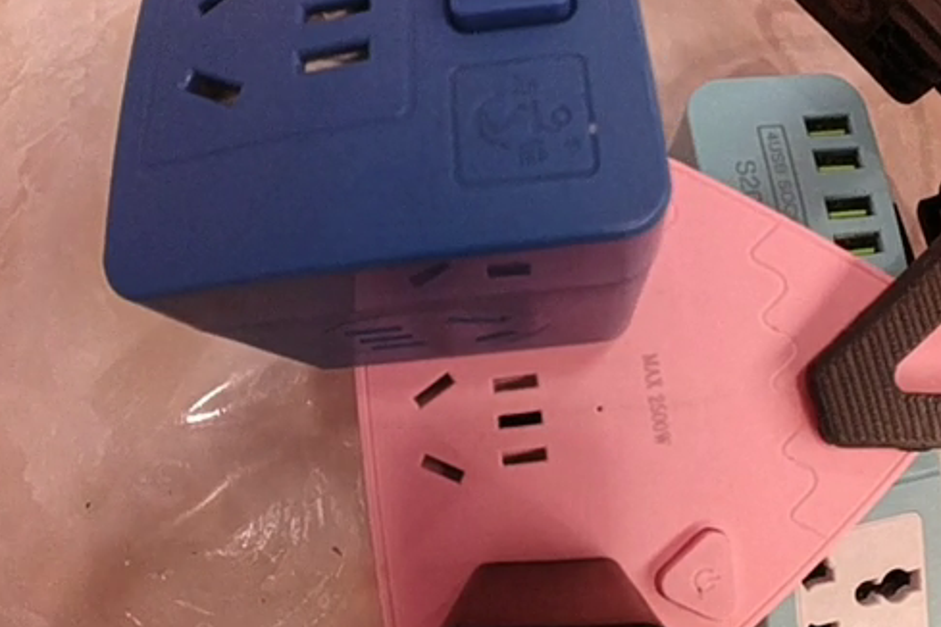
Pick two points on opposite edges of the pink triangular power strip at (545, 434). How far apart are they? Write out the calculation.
Physical size ≈ 7.6 cm
Endpoints: (367, 457), (804, 402)
Size in pixels = √((804 − 367)² + (457 − 402)²) = 440 px
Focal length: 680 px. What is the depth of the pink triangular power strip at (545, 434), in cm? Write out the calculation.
Depth = focal length × physical size / size in pixels = 680 × 7.6 / 440 = 11.7 cm
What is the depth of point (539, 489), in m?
0.11
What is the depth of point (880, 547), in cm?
14.1
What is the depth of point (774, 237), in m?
0.12
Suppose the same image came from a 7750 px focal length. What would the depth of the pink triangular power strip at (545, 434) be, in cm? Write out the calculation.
Depth = focal length × physical size / size in pixels = 7750 × 7.6 / 440 = 133.9 cm
